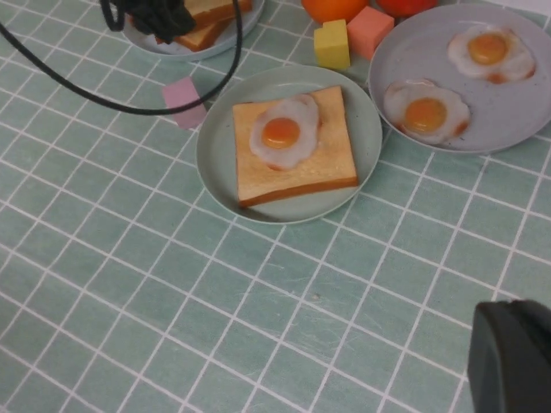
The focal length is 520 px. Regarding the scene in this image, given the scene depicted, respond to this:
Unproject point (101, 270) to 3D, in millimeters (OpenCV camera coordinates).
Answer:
(-167, 62, 511)

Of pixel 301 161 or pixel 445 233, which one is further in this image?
pixel 301 161

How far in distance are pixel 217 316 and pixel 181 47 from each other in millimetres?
328

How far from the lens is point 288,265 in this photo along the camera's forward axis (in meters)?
0.473

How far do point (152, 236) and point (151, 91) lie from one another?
0.608 feet

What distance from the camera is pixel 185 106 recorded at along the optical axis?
0.540m

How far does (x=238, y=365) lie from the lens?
0.440m

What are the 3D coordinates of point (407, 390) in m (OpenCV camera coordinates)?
(0.104, 0.144, 0.403)

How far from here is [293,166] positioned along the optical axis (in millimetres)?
492

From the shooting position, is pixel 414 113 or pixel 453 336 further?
pixel 414 113

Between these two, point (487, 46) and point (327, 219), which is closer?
point (327, 219)

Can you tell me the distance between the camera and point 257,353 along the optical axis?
1.447ft

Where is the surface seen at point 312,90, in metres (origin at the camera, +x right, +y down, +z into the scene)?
(0.039, -0.122, 0.548)

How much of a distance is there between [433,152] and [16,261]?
426 mm

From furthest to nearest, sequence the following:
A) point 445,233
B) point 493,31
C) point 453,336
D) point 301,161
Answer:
1. point 493,31
2. point 301,161
3. point 445,233
4. point 453,336

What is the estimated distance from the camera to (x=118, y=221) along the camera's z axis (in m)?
0.534

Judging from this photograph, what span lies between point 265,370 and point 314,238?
0.124m

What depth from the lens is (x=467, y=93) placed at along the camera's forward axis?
0.515m

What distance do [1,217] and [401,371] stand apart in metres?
0.435

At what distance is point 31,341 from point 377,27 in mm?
455

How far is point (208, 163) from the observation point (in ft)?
1.744

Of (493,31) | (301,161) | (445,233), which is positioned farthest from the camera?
(493,31)

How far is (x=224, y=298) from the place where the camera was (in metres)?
0.471
